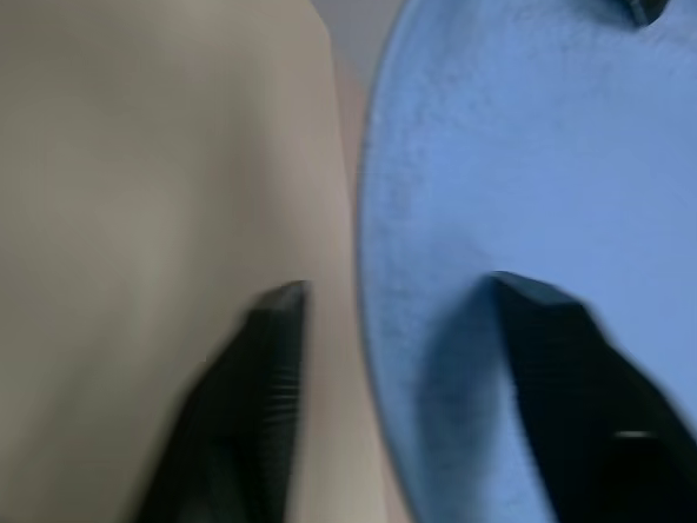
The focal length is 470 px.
**Question:** What's the camera depth reading for the surface at (513, 160), in mm? Answer in JSON.
**Answer:** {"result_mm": 114}

**Question:** Given 50 mm, is the surface at (423, 306) nearer the camera than that? Answer in JSON.
**Answer:** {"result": false}

**Question:** Which of these is closer to the viewer: the surface at (522, 386) or the surface at (495, 15)? Answer in JSON.
**Answer:** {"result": "surface at (522, 386)"}

**Question:** How much distance separates the camera from the surface at (420, 72), in mm? Answer in JSON.
**Answer:** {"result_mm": 100}

**Question:** Does the surface at (589, 132) lie beyond 95 mm of the camera? Answer in JSON.
**Answer:** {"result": true}

